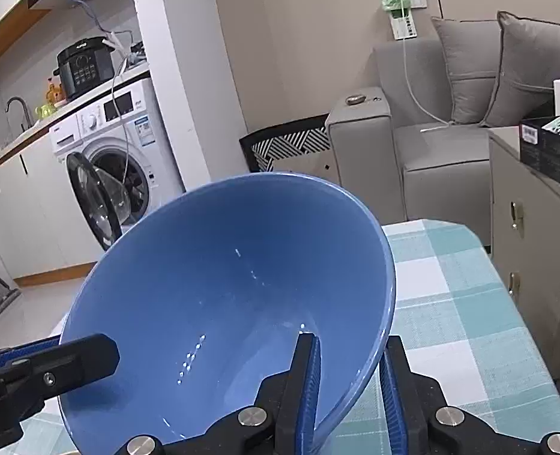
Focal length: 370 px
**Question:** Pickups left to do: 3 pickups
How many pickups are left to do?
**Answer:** 3 pickups

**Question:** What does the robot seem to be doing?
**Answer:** It seems to be lifting or moving a blue bowl with its gripper.

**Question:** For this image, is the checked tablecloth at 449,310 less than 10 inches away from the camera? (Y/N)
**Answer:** N

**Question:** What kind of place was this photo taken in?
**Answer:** A home living area

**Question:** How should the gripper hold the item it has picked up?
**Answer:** Firmly by the rim, without squeezing too hard

